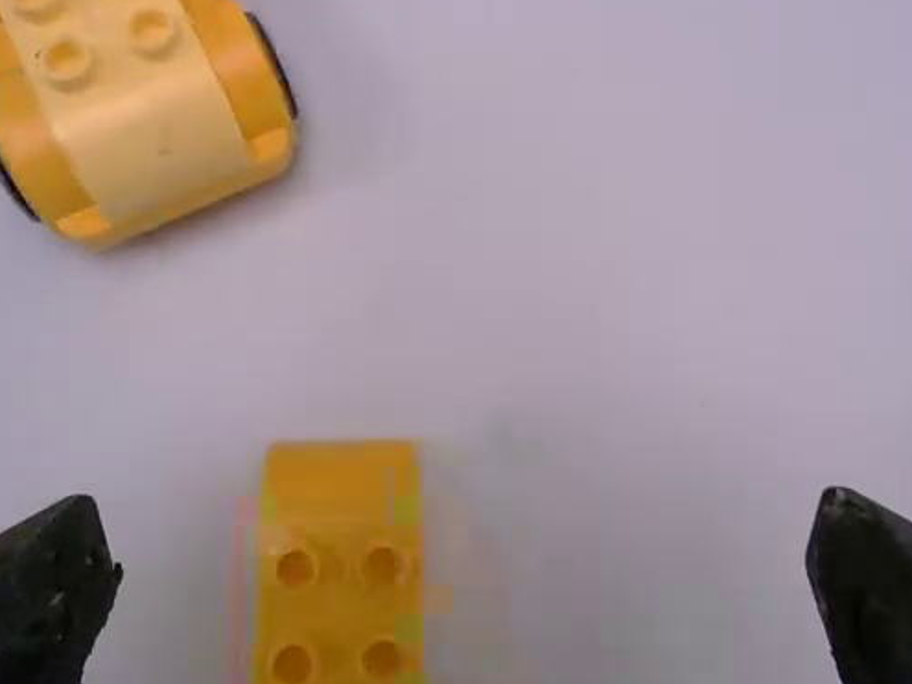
the block up/down from approach axis (gripper frame) (cm; count up as positive): -3.3
lateral correction for the block: left
depth reading for the block (cm): 13.0
